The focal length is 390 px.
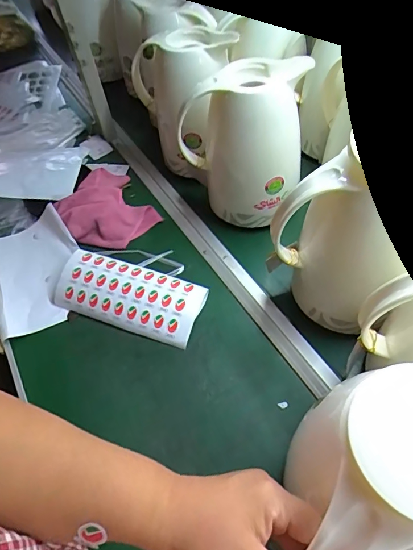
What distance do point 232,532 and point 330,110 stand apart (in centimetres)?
63.5

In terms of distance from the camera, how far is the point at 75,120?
91.0 cm

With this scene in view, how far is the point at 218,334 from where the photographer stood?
1.863 ft

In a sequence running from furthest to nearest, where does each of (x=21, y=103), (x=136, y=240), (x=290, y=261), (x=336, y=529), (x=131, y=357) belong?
1. (x=21, y=103)
2. (x=136, y=240)
3. (x=131, y=357)
4. (x=290, y=261)
5. (x=336, y=529)

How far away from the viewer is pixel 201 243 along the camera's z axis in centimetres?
67.2

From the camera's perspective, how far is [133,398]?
0.520 m

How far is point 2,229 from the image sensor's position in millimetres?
741

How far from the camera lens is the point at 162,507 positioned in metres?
0.250

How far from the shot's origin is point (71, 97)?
3.545 ft

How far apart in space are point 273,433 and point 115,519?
0.271 meters

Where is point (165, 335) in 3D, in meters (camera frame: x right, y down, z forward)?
(-0.059, 0.087, 0.564)

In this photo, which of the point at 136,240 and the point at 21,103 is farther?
the point at 21,103

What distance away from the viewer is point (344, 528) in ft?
0.743

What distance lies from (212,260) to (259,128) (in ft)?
0.716

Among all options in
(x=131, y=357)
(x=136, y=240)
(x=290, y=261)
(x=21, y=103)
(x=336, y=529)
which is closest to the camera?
(x=336, y=529)

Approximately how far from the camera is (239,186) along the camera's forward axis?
653 mm

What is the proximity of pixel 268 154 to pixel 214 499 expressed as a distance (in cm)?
50.1

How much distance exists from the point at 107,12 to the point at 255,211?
699mm

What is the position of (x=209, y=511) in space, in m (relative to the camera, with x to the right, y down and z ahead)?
(0.002, 0.150, 0.248)

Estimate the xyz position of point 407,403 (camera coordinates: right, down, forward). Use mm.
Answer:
(124, 79, 242)

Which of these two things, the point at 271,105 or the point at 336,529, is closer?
the point at 336,529

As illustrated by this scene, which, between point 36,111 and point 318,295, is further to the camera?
point 36,111

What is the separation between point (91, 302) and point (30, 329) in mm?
103
